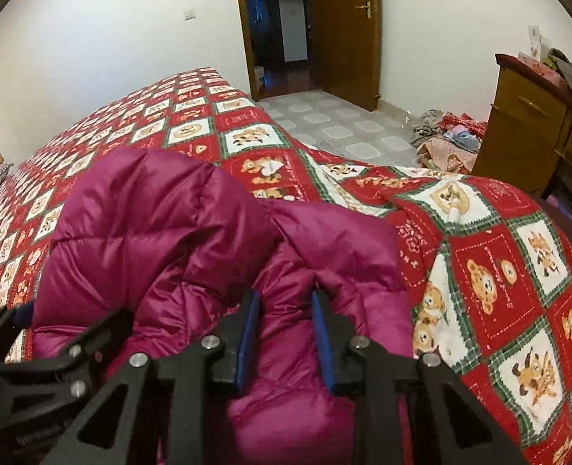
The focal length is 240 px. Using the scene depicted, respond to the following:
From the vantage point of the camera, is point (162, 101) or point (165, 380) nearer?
point (165, 380)

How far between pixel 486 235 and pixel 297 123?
6.205 feet

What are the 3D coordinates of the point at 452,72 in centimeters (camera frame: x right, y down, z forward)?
(109.6, -105.9, 104.7)

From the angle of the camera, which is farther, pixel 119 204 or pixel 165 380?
pixel 119 204

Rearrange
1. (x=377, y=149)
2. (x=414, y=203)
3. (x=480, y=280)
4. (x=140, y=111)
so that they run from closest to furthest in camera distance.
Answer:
(x=480, y=280)
(x=414, y=203)
(x=140, y=111)
(x=377, y=149)

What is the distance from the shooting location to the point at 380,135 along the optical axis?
1621 millimetres

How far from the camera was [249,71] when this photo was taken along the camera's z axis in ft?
6.60

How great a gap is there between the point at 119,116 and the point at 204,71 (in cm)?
54.8

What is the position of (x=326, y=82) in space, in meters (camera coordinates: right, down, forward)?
(0.459, -1.701, 2.353)

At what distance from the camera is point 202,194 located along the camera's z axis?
12.5 cm

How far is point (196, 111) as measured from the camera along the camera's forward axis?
47.2 centimetres

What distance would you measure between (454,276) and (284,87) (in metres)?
3.09

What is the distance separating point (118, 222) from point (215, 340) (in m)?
0.10

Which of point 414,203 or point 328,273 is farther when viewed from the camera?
point 414,203

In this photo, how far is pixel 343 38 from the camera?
1.75 m

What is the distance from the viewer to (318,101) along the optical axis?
87.07 inches

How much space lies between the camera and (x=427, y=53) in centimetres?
114.5

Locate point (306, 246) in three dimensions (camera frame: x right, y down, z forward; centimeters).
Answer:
(1.1, 0.8, 13.1)

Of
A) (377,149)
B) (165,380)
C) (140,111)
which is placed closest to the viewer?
(165,380)

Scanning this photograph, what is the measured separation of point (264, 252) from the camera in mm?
127

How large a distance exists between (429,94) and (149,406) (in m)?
2.00

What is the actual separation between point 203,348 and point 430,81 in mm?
1967

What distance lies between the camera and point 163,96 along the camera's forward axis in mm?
660
